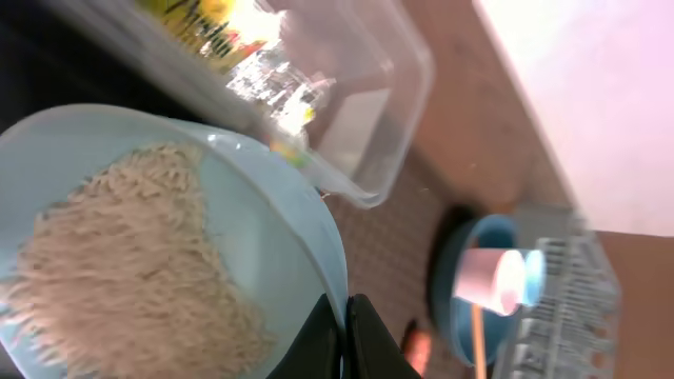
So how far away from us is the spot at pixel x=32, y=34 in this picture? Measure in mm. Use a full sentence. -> The estimated depth of the spot at pixel x=32, y=34 from the camera is 177mm.
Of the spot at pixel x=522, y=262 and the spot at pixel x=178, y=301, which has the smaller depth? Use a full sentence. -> Looking at the spot at pixel x=522, y=262 and the spot at pixel x=178, y=301, the camera sits closer to the spot at pixel x=178, y=301.
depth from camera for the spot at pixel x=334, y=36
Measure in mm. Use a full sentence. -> From where the picture was taken, the spot at pixel x=334, y=36 is about 276mm away.
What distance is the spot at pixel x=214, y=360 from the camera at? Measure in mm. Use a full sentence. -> From the viewpoint of this photo, the spot at pixel x=214, y=360 is 117mm away.
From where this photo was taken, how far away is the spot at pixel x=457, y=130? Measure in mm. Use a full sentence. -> Seen from the camera, the spot at pixel x=457, y=130 lies at a depth of 492mm.
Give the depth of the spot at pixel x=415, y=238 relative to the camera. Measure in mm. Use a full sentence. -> Along the camera's viewing axis, the spot at pixel x=415, y=238 is 421mm out.
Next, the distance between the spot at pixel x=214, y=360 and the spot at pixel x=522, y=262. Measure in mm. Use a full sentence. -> A string stretched from the spot at pixel x=214, y=360 to the spot at pixel x=522, y=262 would measure 429mm.
